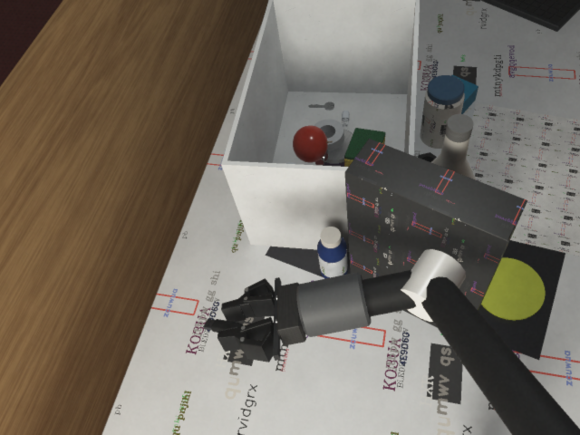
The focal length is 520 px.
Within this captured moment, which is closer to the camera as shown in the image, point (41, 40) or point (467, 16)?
point (41, 40)

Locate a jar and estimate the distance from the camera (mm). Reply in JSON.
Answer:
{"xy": [440, 108], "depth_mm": 877}

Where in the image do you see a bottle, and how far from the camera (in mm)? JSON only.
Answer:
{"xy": [332, 253], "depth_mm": 774}

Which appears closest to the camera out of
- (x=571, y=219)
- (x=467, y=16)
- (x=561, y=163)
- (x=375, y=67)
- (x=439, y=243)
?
(x=439, y=243)

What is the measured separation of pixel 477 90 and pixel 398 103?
152 millimetres

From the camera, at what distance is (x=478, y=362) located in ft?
1.372

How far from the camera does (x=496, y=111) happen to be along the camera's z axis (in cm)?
100.1

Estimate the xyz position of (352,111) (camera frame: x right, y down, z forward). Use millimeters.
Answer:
(125, -212, 1042)

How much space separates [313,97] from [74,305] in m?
0.603

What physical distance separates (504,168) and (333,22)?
1.328ft

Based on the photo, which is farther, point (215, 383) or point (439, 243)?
point (215, 383)

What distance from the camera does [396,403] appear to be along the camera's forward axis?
729 mm

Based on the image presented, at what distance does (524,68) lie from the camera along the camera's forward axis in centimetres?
105.5

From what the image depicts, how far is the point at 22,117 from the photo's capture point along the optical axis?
65.9 centimetres

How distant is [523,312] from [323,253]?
0.314 meters

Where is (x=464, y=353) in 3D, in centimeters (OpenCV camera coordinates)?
(14.8, 11.6, 43.7)

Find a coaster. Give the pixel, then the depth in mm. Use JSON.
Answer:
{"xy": [514, 291], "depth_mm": 793}

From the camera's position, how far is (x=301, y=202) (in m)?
0.768

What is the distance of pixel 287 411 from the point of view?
742mm

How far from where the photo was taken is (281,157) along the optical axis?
3.277 feet
